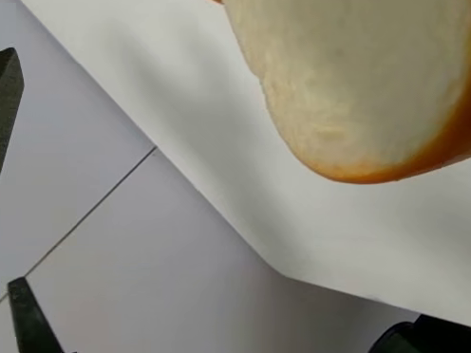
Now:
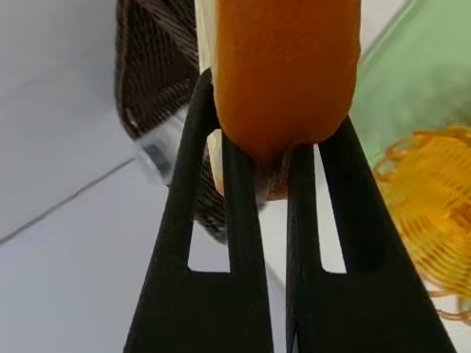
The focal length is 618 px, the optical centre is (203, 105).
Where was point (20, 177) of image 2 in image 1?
out of view
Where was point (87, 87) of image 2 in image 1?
out of view
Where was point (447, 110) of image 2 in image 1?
out of view
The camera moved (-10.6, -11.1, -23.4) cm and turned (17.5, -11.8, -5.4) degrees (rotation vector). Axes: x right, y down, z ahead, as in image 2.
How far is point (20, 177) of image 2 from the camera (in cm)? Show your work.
Match in image 1: out of view, so can't triangulate
Depth by eye ≈ 70.5 cm
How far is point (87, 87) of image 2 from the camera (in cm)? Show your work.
Match in image 1: out of view, so can't triangulate
Depth by eye ≈ 62.1 cm
